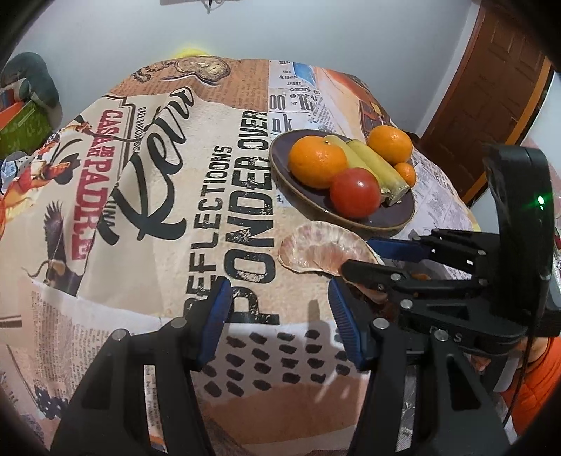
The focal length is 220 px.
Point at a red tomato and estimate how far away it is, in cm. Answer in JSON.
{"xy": [355, 193], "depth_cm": 17.5}
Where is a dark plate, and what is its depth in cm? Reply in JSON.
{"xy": [386, 219], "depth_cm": 21.6}
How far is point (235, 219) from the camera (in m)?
0.186
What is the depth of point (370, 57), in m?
1.045
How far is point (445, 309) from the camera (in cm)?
8.2
